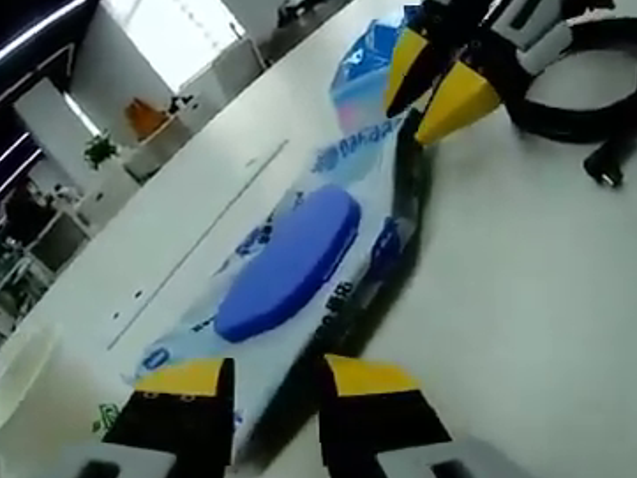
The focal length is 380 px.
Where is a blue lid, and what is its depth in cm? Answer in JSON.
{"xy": [295, 258], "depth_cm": 18.7}
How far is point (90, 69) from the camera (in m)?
5.351
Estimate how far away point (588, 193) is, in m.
0.118
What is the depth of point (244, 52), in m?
2.474
